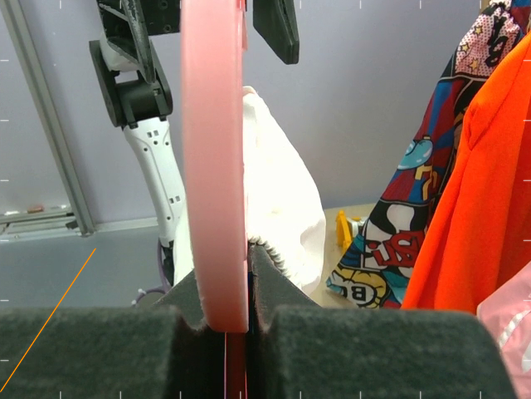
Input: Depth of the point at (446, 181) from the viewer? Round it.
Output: ~0.48m
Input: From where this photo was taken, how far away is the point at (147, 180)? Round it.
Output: ~0.54m
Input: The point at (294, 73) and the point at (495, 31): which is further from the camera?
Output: the point at (294, 73)
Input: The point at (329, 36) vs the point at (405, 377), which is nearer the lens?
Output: the point at (405, 377)
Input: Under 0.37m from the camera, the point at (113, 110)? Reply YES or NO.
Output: NO
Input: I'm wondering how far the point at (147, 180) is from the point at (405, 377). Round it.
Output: ~0.54m
